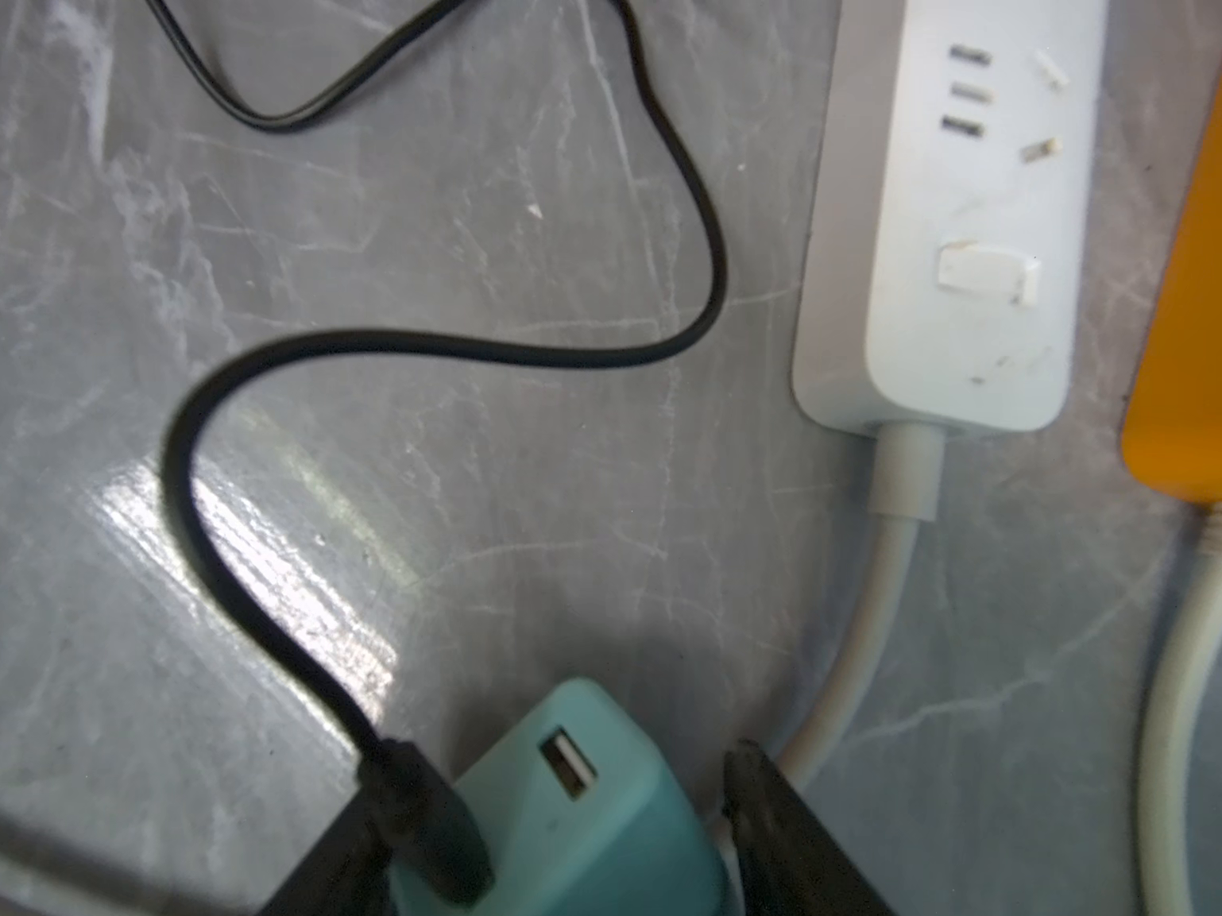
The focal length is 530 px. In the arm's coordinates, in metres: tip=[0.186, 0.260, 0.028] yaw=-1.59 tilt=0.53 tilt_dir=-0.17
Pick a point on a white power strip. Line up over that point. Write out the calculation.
White power strip: at (939, 295)
Spot straight below the gripper: (579, 771)
Offset right in the image ≈ 0.063 m
Offset up in the image ≈ 0.078 m
Image right, in the arm's axes = (cos(yaw), sin(yaw)) = (cos(-1.59), sin(-1.59)) = (-0.019, -1.000)
Image up, in the arm's axes = (-sin(yaw), cos(yaw)) = (1.000, -0.019)
Move = offset right * image right + offset up * image up = 0.063 * (-0.019, -1.000) + 0.078 * (1.000, -0.019) = (0.077, -0.064) m
Goal = tip + move = (0.186, 0.260) + (0.077, -0.064) = (0.263, 0.196) m
Distance to move = sqrt(0.077^2 + (-0.064)^2) = 0.100 m
Lined up before the move (within 0.02 m)? 0.100 >= 0.02, so no
